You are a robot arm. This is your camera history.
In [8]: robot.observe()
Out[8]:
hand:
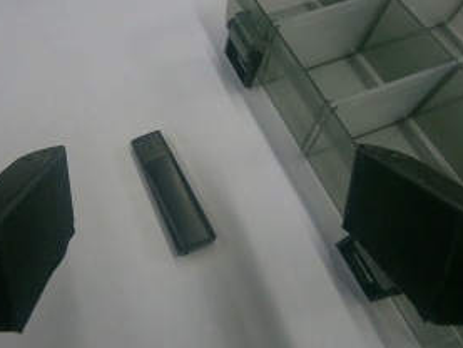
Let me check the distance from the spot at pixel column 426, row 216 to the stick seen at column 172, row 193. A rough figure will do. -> About 103 mm
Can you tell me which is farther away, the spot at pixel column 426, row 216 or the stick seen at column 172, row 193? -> The stick seen at column 172, row 193
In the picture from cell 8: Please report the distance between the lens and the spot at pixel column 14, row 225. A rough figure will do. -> About 67 mm
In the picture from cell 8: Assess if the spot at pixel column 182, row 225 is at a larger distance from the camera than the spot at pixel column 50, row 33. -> No
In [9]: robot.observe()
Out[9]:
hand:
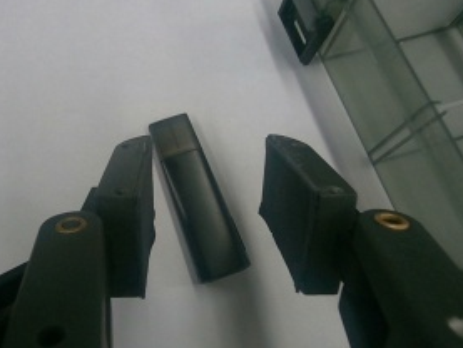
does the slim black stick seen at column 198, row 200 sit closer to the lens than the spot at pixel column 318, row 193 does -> No
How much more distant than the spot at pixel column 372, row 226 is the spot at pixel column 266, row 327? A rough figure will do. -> About 50 mm
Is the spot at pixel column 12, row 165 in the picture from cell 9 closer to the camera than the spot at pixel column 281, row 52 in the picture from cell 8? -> Yes
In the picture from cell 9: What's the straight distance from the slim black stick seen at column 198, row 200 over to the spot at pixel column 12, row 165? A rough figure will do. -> About 73 mm
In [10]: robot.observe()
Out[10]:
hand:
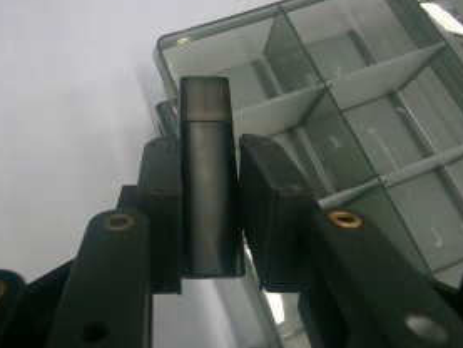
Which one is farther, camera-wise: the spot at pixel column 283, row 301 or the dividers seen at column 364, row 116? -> The dividers seen at column 364, row 116
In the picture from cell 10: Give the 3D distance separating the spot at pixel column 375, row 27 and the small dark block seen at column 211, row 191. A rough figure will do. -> About 191 mm
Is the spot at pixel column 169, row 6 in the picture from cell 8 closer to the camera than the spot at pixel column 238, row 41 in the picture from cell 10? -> No
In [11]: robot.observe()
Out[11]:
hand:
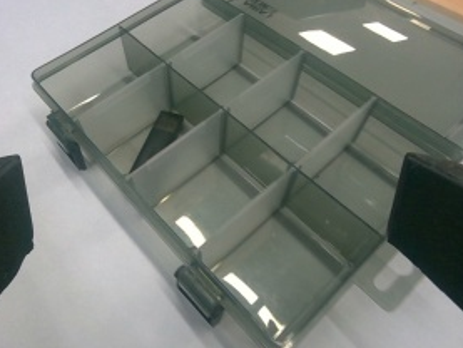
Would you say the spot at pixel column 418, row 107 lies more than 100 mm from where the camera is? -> Yes
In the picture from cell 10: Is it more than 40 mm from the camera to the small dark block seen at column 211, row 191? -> Yes
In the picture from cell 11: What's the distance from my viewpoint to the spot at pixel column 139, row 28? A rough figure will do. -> About 231 mm
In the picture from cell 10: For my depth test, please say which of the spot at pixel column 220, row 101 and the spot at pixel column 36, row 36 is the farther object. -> The spot at pixel column 36, row 36
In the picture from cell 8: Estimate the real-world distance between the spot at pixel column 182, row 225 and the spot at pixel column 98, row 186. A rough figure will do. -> About 47 mm
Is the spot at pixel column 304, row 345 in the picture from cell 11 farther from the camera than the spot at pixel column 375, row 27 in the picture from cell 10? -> No
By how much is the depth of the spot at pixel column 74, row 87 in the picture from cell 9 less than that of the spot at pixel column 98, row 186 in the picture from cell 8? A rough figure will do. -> 25 mm
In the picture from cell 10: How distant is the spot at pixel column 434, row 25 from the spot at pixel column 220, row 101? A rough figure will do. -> About 139 mm
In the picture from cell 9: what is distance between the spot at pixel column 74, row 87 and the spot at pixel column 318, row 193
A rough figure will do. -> About 112 mm
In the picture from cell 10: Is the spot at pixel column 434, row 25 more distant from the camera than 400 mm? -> No
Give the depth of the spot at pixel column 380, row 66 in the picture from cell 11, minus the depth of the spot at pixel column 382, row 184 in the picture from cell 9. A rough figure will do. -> 125 mm
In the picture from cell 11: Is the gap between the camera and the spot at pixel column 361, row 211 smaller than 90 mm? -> No
